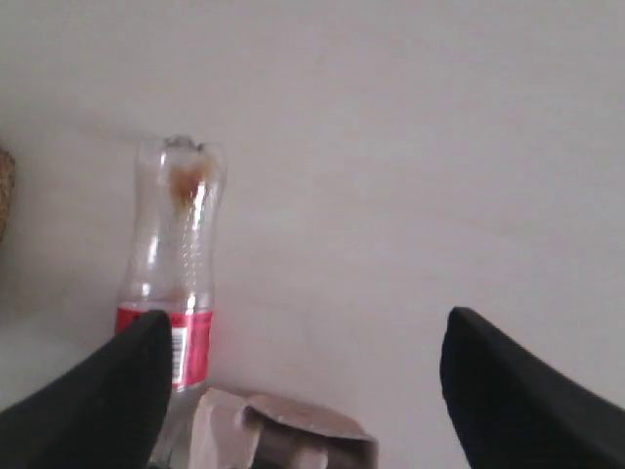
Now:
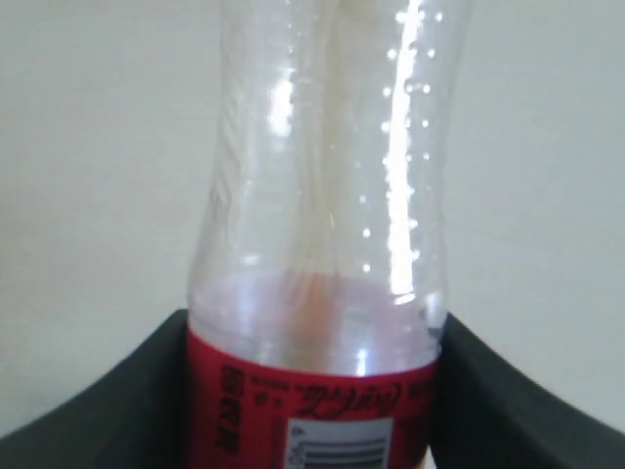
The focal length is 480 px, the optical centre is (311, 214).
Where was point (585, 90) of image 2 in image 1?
[610, 114]
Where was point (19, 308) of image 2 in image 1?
[70, 257]
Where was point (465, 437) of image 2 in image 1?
on the gripper
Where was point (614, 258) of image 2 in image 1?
[611, 266]
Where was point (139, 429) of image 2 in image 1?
on the gripper
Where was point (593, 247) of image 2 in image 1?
[595, 255]
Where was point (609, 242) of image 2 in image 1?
[609, 252]
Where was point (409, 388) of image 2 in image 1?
on the gripper
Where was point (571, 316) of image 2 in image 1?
[569, 311]
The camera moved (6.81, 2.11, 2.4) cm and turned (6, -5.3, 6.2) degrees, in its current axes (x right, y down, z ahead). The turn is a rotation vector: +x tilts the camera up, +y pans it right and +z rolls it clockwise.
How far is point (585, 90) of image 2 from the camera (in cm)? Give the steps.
Match in image 1: (610, 114)
Lens distortion: small
Without the rotation = (610, 114) rotated by (-6, 5.3, -6.2) degrees = (658, 125)
Parallax in x = 658 - 585 = 73 px
Pixels from centre = 658 - 311 = 347 px
Depth = (focal length × move right - pixels from centre × move ahead) / parallax = (480 × 6.81 - 347 × 2.4) / 73 = (3268.8 - 832.8) / 73 = 2436 / 73 = 33.4 cm
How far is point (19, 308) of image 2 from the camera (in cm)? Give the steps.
Match in image 1: (70, 257)
Lens distortion: small
Without the rotation = (70, 257) rotated by (-6, 5.3, -6.2) degrees = (128, 328)
Parallax in x = 128 - 19 = 109 px
Pixels from centre = 128 - 311 = -183 px
Depth = (focal length × move right - pixels from centre × move ahead) / parallax = (480 × 6.81 - (-183) × 2.4) / 109 = (3268.8 - (-439.2)) / 109 = 3708 / 109 = 34.0 cm
